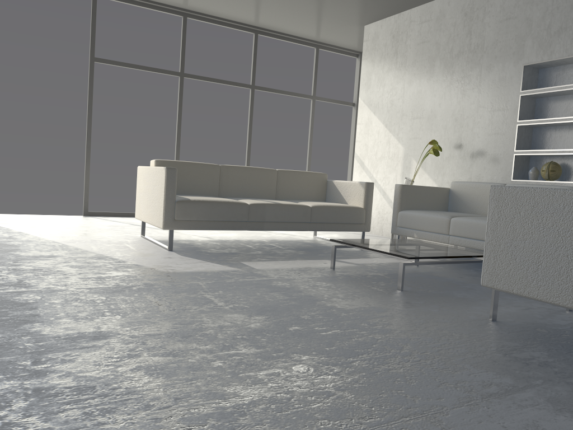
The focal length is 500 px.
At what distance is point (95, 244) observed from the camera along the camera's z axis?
3591 millimetres

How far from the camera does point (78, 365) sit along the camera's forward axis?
4.54ft

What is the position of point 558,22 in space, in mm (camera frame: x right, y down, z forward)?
(2172, -1538, 3959)

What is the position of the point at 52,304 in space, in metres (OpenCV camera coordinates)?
(-0.93, 0.35, 1.97)

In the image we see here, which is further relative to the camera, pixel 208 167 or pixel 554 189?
pixel 208 167

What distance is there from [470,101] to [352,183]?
139cm

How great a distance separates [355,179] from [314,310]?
4130 mm

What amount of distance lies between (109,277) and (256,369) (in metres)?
1.35

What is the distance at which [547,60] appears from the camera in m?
4.03

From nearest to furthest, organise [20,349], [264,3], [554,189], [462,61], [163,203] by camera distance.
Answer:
1. [20,349]
2. [554,189]
3. [163,203]
4. [462,61]
5. [264,3]

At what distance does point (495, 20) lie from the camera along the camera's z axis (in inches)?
176

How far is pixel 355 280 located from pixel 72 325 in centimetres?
165

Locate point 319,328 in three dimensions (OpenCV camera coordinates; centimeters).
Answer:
(13, 43, 189)

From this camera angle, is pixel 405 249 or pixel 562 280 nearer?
pixel 562 280

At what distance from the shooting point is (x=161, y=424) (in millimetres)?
1088

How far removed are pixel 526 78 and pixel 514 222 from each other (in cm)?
277

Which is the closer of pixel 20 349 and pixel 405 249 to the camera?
pixel 20 349

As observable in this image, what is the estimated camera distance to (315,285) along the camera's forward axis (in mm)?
2672

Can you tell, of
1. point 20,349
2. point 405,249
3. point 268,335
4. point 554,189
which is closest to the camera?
point 20,349

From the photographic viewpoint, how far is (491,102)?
14.7 ft

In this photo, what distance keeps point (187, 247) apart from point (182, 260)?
56cm

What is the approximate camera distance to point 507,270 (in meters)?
2.04

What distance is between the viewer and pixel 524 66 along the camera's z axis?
4.21m
